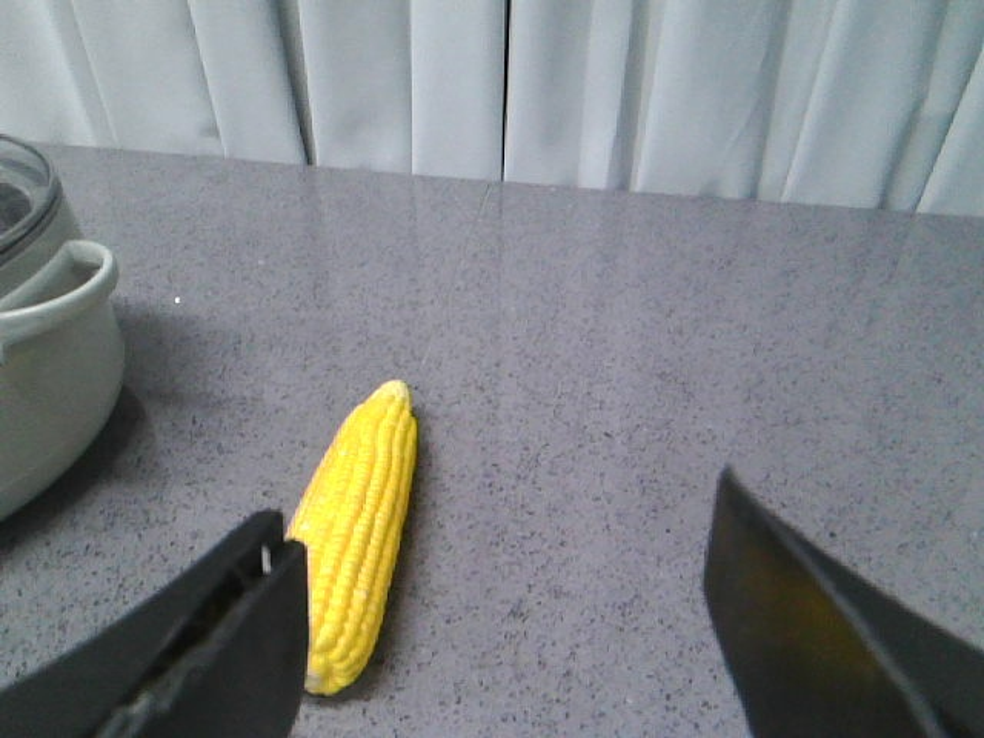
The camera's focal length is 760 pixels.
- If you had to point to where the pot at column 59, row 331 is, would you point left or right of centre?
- left
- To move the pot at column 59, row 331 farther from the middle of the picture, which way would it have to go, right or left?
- left
